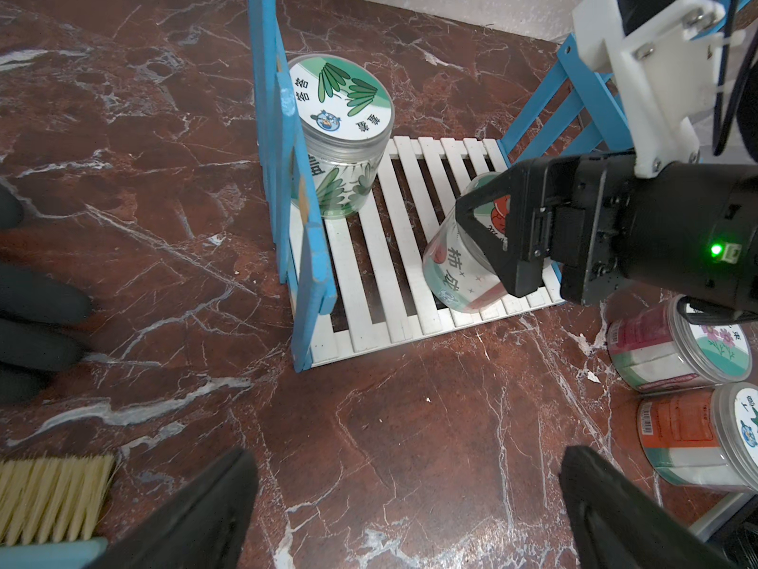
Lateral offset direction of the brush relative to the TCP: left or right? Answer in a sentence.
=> Relative to my fingers, the brush is on my left.
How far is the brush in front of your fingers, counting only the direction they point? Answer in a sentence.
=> The forward offset of the brush from the gripper's fingertips along the tool axis is 4.2 cm.
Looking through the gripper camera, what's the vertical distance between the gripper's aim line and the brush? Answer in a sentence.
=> Aligning the fingers with the brush, as seen in the wrist camera, takes a vertical move of 8.8 cm down.
